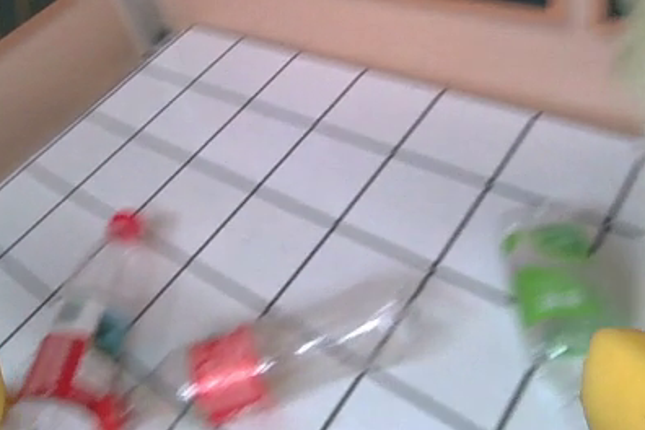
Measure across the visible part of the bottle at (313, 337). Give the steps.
Actual size ≈ 19.6 cm
Opposite edges: (177, 397), (406, 298)
Apparent size = √((406 - 177)² + (397 - 298)²) = 249 px
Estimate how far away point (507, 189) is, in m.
0.559
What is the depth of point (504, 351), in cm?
45.7
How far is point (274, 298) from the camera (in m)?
0.544
